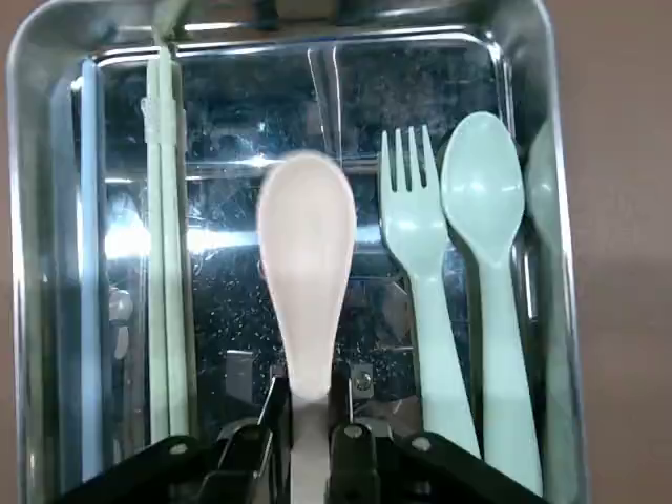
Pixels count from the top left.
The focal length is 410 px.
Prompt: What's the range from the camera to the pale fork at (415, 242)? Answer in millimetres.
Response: approximately 158 millimetres

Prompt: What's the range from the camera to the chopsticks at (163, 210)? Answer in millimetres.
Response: approximately 165 millimetres

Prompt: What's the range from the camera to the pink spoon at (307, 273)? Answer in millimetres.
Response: approximately 149 millimetres

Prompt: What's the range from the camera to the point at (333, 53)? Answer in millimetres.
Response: approximately 168 millimetres

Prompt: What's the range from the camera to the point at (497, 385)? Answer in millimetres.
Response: approximately 156 millimetres

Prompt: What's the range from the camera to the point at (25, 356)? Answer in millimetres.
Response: approximately 150 millimetres

